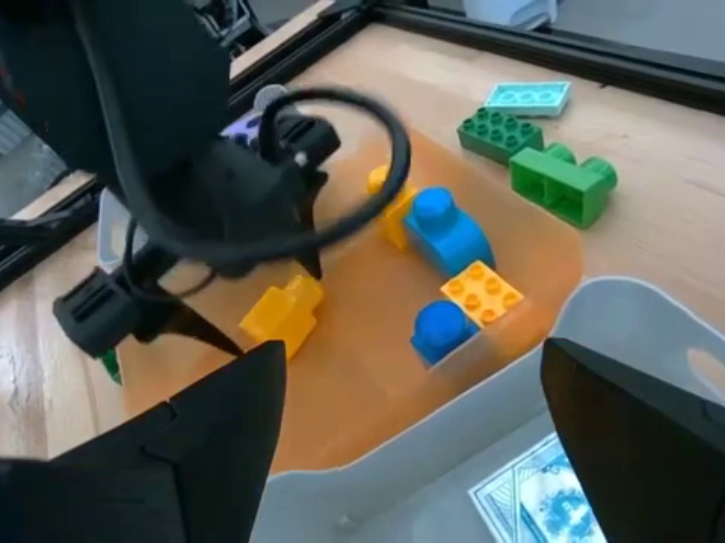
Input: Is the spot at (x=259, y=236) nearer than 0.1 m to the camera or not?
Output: No
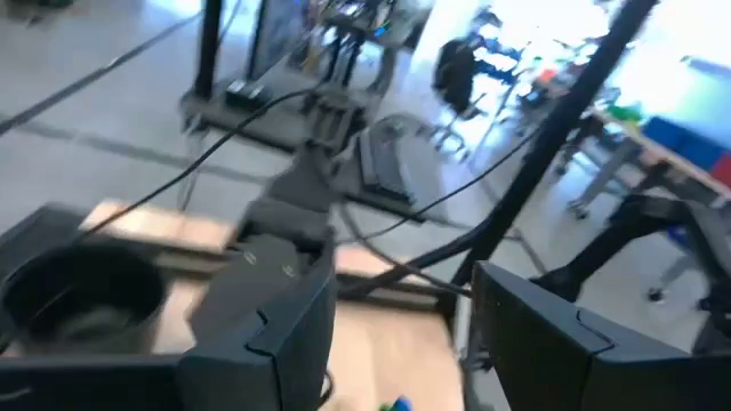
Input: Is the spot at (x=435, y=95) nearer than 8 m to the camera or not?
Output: Yes
